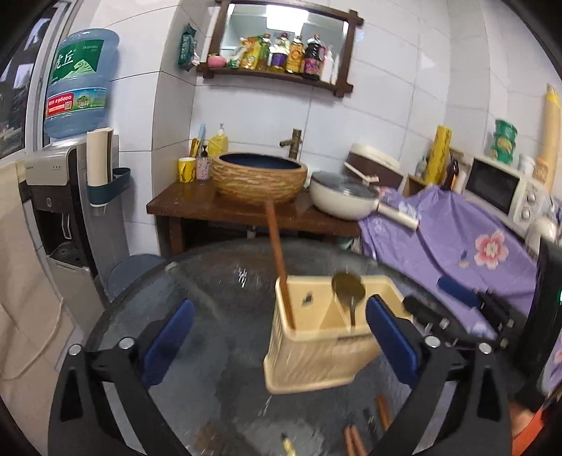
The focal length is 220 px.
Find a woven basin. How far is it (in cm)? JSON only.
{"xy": [246, 178], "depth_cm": 68.3}
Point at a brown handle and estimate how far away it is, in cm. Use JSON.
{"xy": [280, 262], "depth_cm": 20.5}
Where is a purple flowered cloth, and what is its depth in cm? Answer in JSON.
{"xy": [457, 239], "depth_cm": 68.9}
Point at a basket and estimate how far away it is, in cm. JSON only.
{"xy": [322, 353], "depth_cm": 18.3}
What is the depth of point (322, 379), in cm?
23.8
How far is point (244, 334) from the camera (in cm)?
31.9
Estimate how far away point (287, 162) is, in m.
0.943
